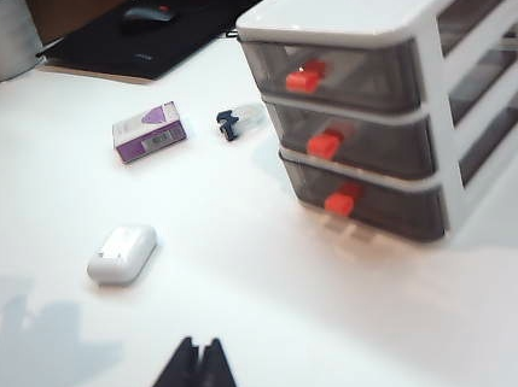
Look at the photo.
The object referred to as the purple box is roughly 7.3 cm long.
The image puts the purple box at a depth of 57.6 cm.
